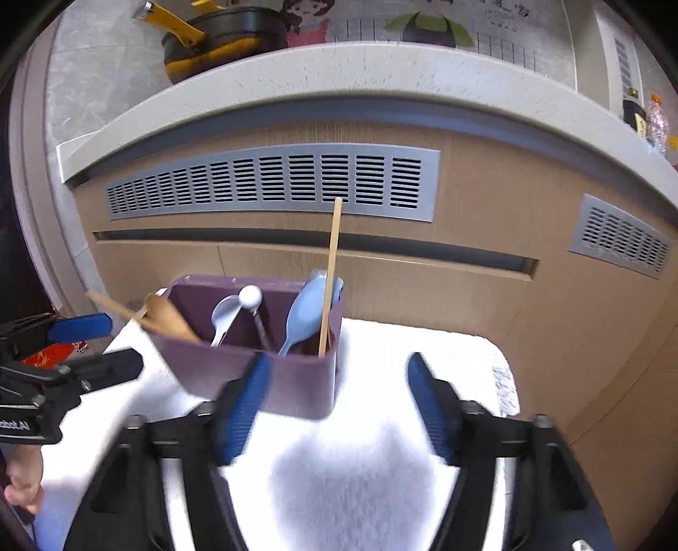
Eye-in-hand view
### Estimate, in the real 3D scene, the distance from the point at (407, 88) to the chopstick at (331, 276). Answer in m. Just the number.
0.183

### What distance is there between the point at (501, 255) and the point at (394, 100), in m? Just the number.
0.216

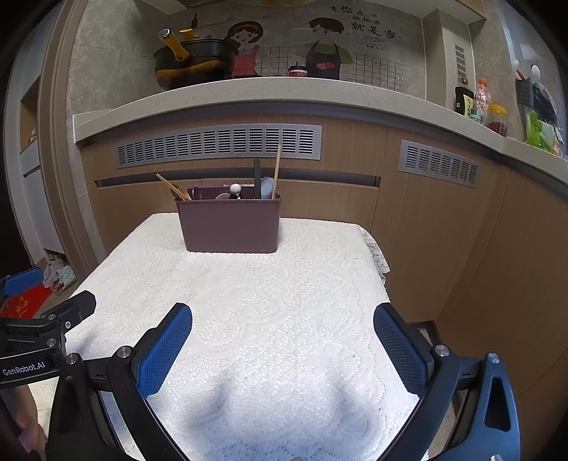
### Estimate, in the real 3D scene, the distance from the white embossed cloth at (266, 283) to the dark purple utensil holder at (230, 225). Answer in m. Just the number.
0.117

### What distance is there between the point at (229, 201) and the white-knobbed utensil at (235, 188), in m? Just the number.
0.058

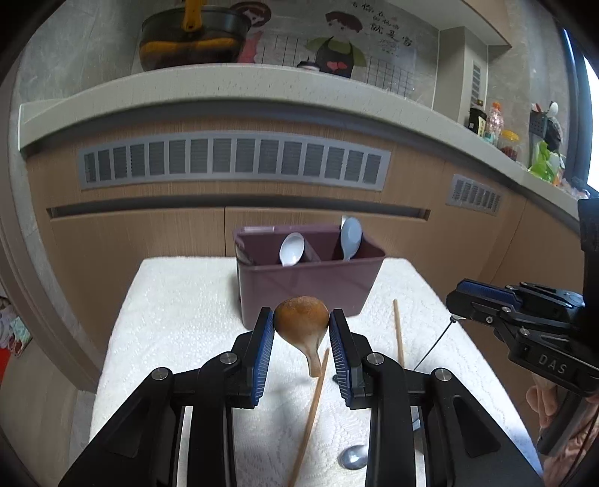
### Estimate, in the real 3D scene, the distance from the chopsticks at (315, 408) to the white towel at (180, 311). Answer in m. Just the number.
0.216

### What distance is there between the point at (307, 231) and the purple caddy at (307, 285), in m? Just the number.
0.086

